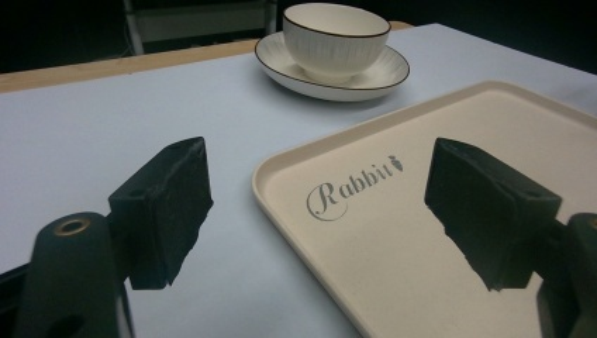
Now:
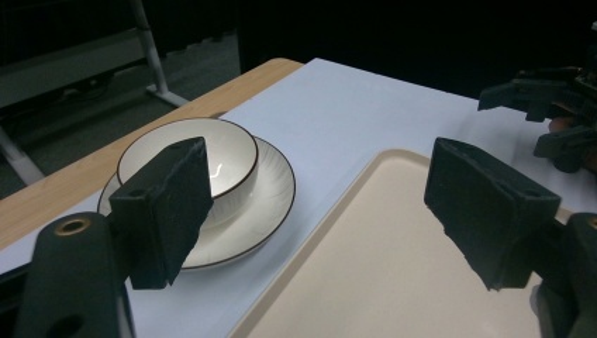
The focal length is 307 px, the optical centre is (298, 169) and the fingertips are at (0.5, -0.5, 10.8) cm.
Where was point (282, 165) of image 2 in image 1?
[399, 62]
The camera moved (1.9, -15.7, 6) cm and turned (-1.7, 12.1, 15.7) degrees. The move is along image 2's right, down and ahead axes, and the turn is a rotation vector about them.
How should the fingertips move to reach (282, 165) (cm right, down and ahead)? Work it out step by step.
Same point in image 1: (399, 62)
Lens distortion: small
Without the rotation = (399, 62) rotated by (1.7, -12.1, -15.7) degrees = (300, 42)
Shift in y = 42 - 165 = -123 px
Pixels from centre = 42 - 169 = -127 px
Depth = (focal length * move down - pixels from centre * move ahead) / shift = (307 * (-15.7) - (-127) * 6) / (-123) = (-4819.9 - (-762)) / (-123) = -4057.9 / (-123) = 33.0 cm
Right of the camera = (x - centre x) * depth / focal length = (282 - 298) * 33.0 / 307 = -1.7 cm
Down from the camera = (y - centre y) * depth / focal length = (165 - 169) * 33.0 / 307 = -0.4 cm
Offset = (right, down, depth) - fingertips = (-1.7, -0.4, 33.0) - (0.5, -0.5, 10.8) = (-2.2, 0.1, 22.2) cm
Between the fingers? no
